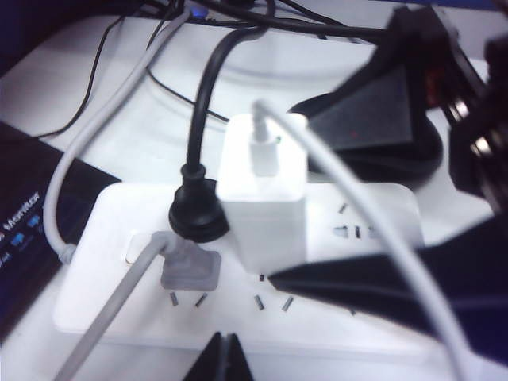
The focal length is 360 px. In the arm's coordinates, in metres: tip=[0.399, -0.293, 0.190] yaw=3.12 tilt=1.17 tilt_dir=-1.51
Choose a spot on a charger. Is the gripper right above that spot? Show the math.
Charger: pixel (262, 199)
Going straight down, the gripper lands: below the picture
Error right in the picture ≈ 0.009 m
Error up in the picture ≈ 0.045 m
Picture right, in the arm's axes = (cos(yaw), sin(yaw)) = (cos(3.12), sin(3.12)) = (-1.000, 0.022)
Picture up, in the arm's axes = (-sin(yaw), cos(yaw)) = (-0.022, -1.000)
Move = error right * picture right + error up * picture up = 0.009 * (-1.000, 0.022) + 0.045 * (-0.022, -1.000) = (-0.010, -0.045) m
Target = tip + move = (0.399, -0.293) + (-0.010, -0.045) = (0.389, -0.338) m
Distance to move = sqrt((-0.010)^2 + (-0.045)^2) = 0.046 m
Lined up (within 0.02 m)? 0.046 >= 0.02, so no
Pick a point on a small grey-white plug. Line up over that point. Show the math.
Small grey-white plug: pixel (190, 265)
Going straight down, the gripper lands: below the picture
Error right in the picture ≈ -0.031 m
Error up in the picture ≈ 0.043 m
Picture right, in the arm's axes = (cos(yaw), sin(yaw)) = (cos(3.12), sin(3.12)) = (-1.000, 0.022)
Picture up, in the arm's axes = (-sin(yaw), cos(yaw)) = (-0.022, -1.000)
Move = error right * picture right + error up * picture up = -0.031 * (-1.000, 0.022) + 0.043 * (-0.022, -1.000) = (0.030, -0.044) m
Target = tip + move = (0.399, -0.293) + (0.030, -0.044) = (0.429, -0.337) m
Distance to move = sqrt(0.030^2 + (-0.044)^2) = 0.053 m
Lined up before the move (within 0.02 m)? 0.053 >= 0.02, so no
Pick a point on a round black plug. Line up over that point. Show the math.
Round black plug: pixel (197, 210)
Going straight down, the gripper lands: below the picture
Error right in the picture ≈ -0.033 m
Error up in the picture ≈ 0.074 m
Picture right, in the arm's axes = (cos(yaw), sin(yaw)) = (cos(3.12), sin(3.12)) = (-1.000, 0.022)
Picture up, in the arm's axes = (-sin(yaw), cos(yaw)) = (-0.022, -1.000)
Move = error right * picture right + error up * picture up = -0.033 * (-1.000, 0.022) + 0.074 * (-0.022, -1.000) = (0.031, -0.075) m
Target = tip + move = (0.399, -0.293) + (0.031, -0.075) = (0.430, -0.368) m
Distance to move = sqrt(0.031^2 + (-0.075)^2) = 0.081 m
Lined up before the move (within 0.02 m)? 0.081 >= 0.02, so no
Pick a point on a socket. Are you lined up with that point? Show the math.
Socket: pixel (104, 229)
Going straight down, the gripper lands: below the picture
Error right in the picture ≈ -0.091 m
Error up in the picture ≈ 0.076 m
Picture right, in the arm's axes = (cos(yaw), sin(yaw)) = (cos(3.12), sin(3.12)) = (-1.000, 0.022)
Picture up, in the arm's axes = (-sin(yaw), cos(yaw)) = (-0.022, -1.000)
Move = error right * picture right + error up * picture up = -0.091 * (-1.000, 0.022) + 0.076 * (-0.022, -1.000) = (0.089, -0.078) m
Target = tip + move = (0.399, -0.293) + (0.089, -0.078) = (0.488, -0.371) m
Distance to move = sqrt(0.089^2 + (-0.078)^2) = 0.118 m
Lined up (within 0.02 m)? 0.118 >= 0.02, so no
